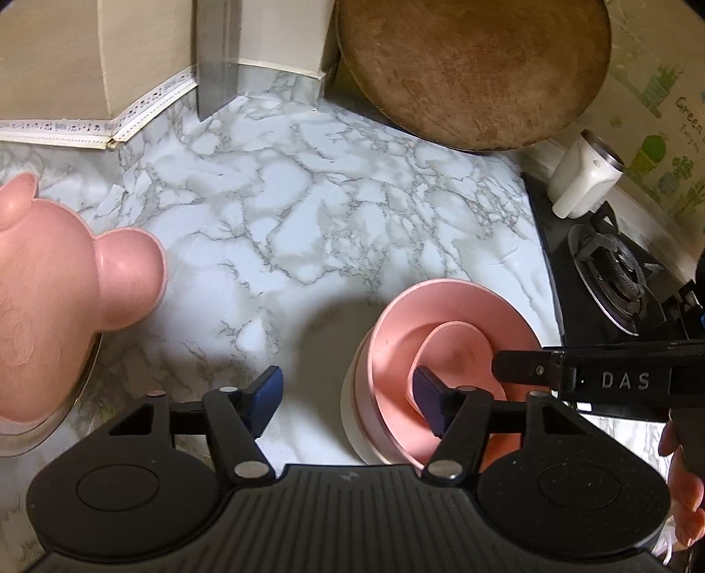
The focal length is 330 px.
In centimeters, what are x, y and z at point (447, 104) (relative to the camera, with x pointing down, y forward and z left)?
(-26.8, 39.7, -14.0)

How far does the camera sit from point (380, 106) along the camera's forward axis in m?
0.415

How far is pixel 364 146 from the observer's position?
40.4cm

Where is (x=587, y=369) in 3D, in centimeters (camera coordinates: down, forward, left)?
(3.2, 10.9, -10.0)

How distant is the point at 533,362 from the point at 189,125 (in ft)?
1.442

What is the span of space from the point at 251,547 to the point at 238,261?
0.812ft

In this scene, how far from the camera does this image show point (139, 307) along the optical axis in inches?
6.65

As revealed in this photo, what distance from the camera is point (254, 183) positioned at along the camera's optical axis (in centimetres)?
32.0

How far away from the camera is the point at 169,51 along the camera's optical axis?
25.2cm

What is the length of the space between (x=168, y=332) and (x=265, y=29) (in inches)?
16.16

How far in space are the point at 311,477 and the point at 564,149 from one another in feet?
2.325

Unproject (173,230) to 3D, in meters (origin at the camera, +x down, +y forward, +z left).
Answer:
(-0.057, 0.265, 0.159)

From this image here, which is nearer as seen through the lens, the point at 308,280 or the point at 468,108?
the point at 308,280

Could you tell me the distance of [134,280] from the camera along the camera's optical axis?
0.182 metres

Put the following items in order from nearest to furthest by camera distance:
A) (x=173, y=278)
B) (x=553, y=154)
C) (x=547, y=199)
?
(x=173, y=278) < (x=547, y=199) < (x=553, y=154)

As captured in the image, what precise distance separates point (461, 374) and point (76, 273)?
269 millimetres

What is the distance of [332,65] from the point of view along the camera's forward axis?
417mm

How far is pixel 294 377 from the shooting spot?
0.225 m

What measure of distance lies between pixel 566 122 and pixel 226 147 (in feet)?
1.592

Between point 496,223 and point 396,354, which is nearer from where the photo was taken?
point 396,354

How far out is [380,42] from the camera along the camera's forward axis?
329 mm

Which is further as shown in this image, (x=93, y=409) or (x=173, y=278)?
(x=173, y=278)

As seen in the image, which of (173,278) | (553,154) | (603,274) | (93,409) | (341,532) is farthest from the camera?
(553,154)
